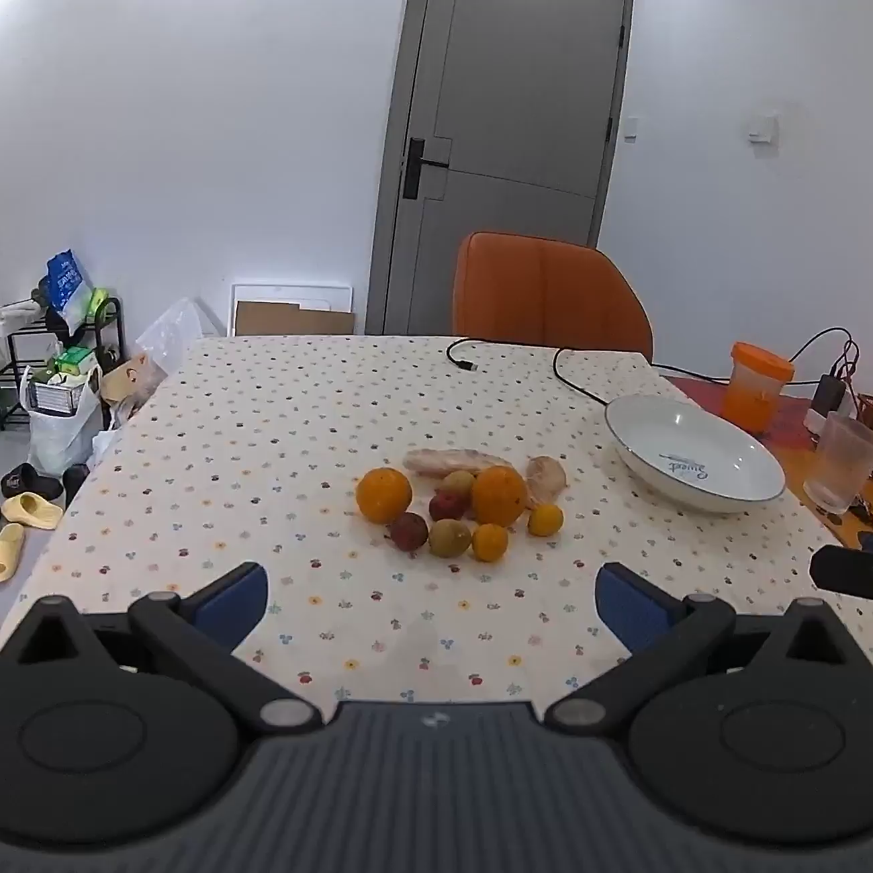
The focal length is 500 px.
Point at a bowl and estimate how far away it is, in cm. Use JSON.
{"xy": [683, 450], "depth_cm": 50.9}
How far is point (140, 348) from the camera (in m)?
1.573
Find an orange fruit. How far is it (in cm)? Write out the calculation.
Position in the image: (385, 492)
Endpoints: (363, 514), (403, 474)
Apparent size = √((403 − 363)² + (514 − 474)²) = 57 px
True size ≈ 4.0 cm
Distance = focal length × true size / apparent size = 500 × 4.0 / 57 = 35.1 cm
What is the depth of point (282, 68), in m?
1.322
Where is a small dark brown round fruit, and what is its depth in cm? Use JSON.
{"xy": [407, 532], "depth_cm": 32.3}
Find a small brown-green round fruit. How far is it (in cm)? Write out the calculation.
Position in the image: (448, 538)
Endpoints: (428, 538), (471, 538)
Apparent size = 471 − 428 = 43 px
True size ≈ 2.8 cm
Distance = focal length × true size / apparent size = 500 × 2.8 / 43 = 32.6 cm
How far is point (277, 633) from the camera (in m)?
0.255
